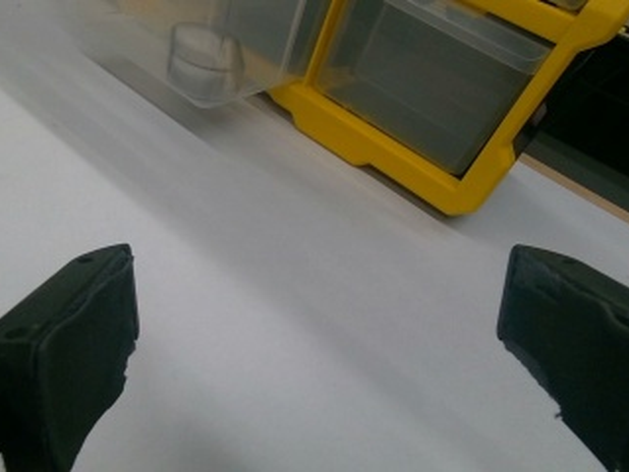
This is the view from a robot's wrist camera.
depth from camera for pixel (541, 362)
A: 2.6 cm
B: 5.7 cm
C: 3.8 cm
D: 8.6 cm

D

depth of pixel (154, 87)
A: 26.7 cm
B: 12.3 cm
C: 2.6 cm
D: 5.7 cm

A

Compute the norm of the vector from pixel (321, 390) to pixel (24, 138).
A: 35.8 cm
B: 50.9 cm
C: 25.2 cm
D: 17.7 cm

D

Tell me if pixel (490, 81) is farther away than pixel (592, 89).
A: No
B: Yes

A

